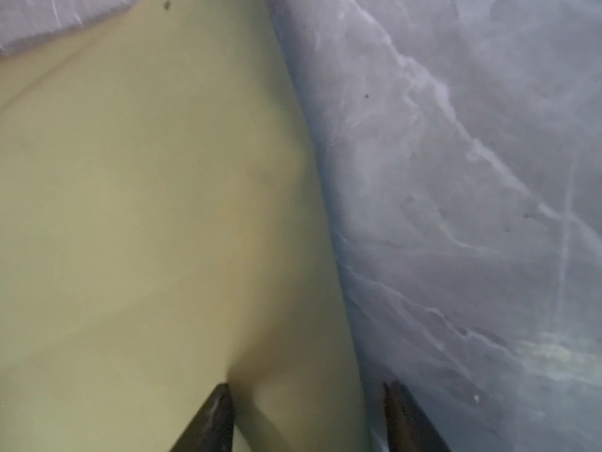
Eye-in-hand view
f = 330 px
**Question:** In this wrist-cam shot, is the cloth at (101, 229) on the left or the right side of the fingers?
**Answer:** left

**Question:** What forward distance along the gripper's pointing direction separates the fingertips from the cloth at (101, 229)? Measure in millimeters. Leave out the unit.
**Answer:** 30

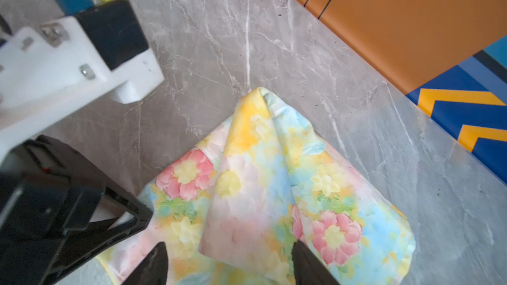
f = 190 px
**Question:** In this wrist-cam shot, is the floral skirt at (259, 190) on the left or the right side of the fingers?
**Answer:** right

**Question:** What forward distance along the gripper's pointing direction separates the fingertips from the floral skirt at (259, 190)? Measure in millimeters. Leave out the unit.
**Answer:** 59

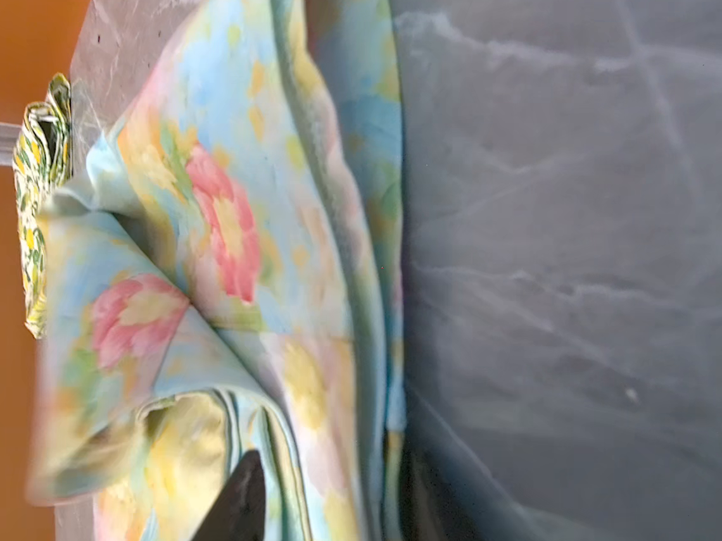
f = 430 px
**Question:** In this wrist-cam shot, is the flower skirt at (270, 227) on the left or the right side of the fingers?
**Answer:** left

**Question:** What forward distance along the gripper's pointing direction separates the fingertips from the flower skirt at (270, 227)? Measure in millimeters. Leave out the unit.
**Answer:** 42

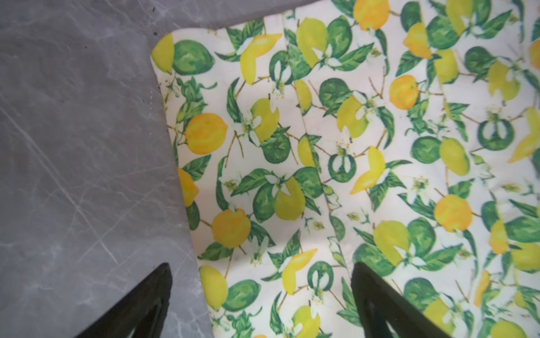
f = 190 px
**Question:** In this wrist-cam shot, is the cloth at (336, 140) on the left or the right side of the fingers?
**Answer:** right

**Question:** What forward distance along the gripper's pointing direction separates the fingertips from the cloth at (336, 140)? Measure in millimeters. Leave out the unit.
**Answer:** 60

